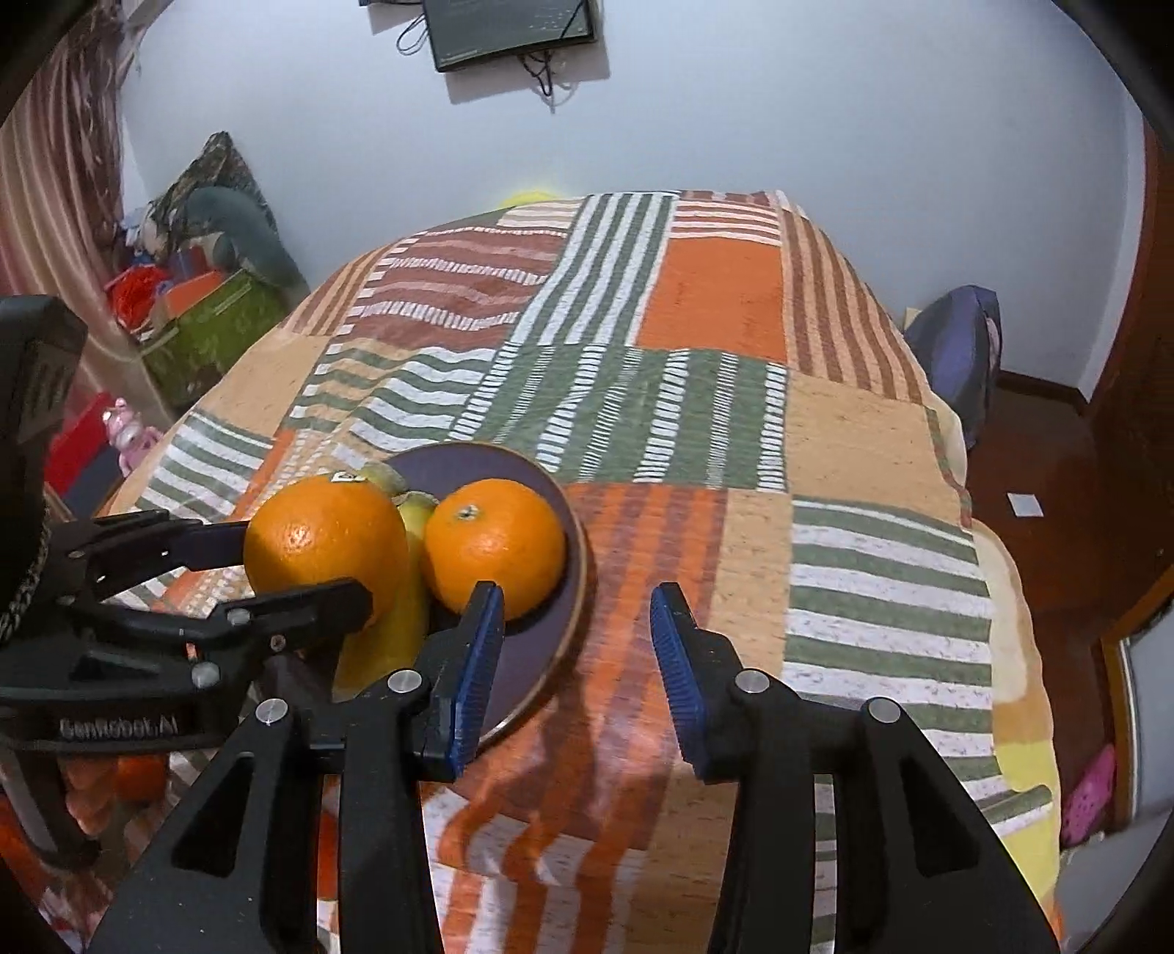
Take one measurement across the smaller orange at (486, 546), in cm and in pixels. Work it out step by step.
True span ≈ 6.1 cm
Endpoints: (424, 537), (565, 558)
Span in pixels = √((565 - 424)² + (558 - 537)²) = 143 px
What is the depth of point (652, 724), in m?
0.155
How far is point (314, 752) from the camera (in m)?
0.059
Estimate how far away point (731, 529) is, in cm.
21.3
